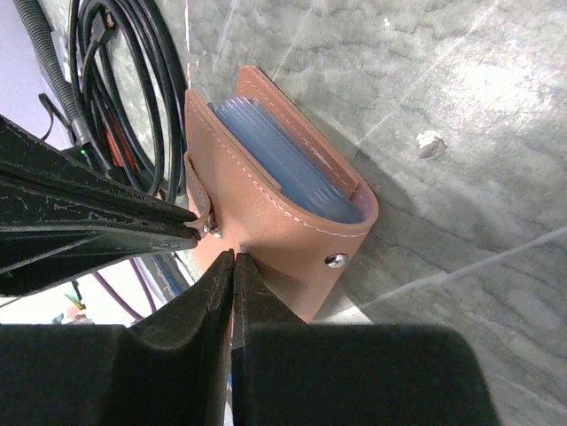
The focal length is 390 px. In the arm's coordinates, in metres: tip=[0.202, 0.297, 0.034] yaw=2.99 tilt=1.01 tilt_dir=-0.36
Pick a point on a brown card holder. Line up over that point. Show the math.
Brown card holder: at (252, 222)
Where the gripper would land: (282, 237)
Gap right in the picture ≈ 0.011 m (measured in the arm's xy plane; from this camera angle, the point appears left of the landing spot)
Gap up in the picture ≈ 0.027 m
Picture right, in the arm's axes = (cos(yaw), sin(yaw)) = (cos(2.99), sin(2.99)) = (-0.989, 0.151)
Picture up, in the arm's axes = (-sin(yaw), cos(yaw)) = (-0.151, -0.989)
Move = gap right * picture right + gap up * picture up = 0.011 * (-0.989, 0.151) + 0.027 * (-0.151, -0.989) = (-0.015, -0.025) m
Target = tip + move = (0.202, 0.297) + (-0.015, -0.025) = (0.187, 0.272) m
Length of the move = sqrt((-0.015)^2 + (-0.025)^2) = 0.029 m
Lined up before moving (within 0.02 m)? 0.029 >= 0.02, so no
